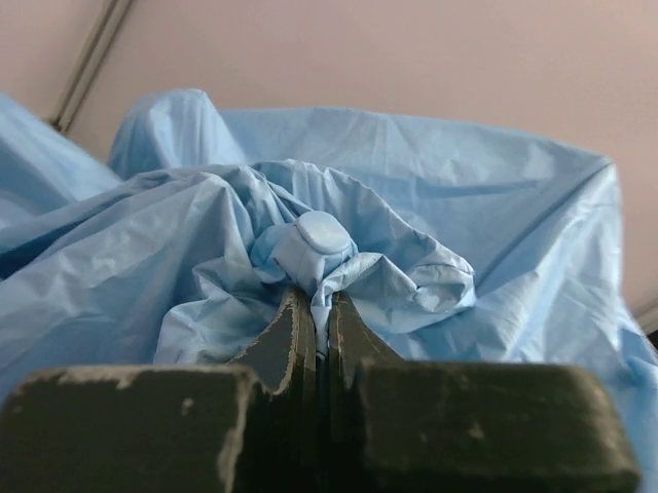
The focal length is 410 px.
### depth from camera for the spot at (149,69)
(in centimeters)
I'd estimate 71.4 centimeters.

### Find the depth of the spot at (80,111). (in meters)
0.778 meters.

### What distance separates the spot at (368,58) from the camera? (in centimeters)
Roughly 62.6 centimeters.

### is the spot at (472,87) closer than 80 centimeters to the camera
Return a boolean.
true

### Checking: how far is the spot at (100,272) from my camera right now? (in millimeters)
Maybe 162 millimeters.

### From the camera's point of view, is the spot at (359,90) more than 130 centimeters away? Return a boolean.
false

